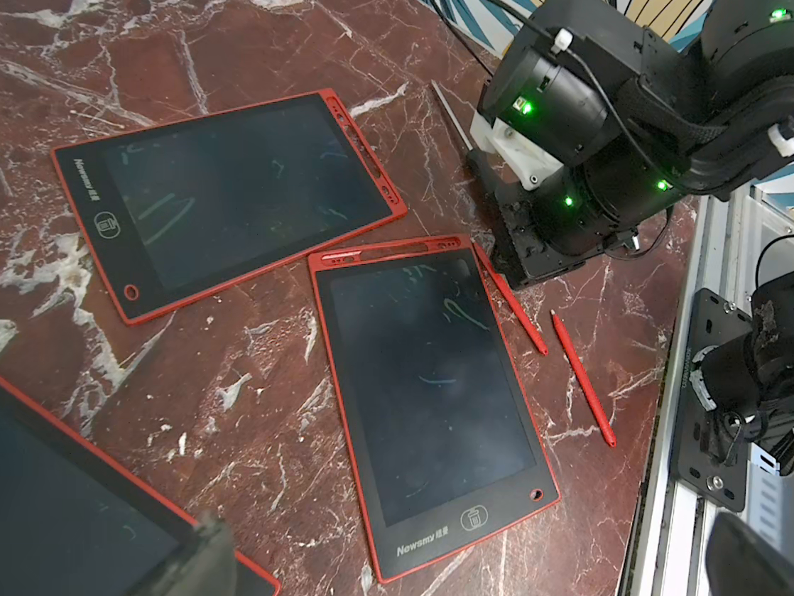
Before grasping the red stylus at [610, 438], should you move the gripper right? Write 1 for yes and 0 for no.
1
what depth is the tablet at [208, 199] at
It's roughly 37.0 centimeters from the lens.
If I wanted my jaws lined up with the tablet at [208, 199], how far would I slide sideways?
Approximately 20.2 centimeters left.
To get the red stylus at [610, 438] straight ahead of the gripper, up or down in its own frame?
It's down.
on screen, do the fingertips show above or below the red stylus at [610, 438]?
In the frame, the fingertips are below the red stylus at [610, 438].
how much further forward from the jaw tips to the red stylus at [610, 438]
I'd say 23.4 centimeters.
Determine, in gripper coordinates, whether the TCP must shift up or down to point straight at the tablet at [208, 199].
The gripper should go down.
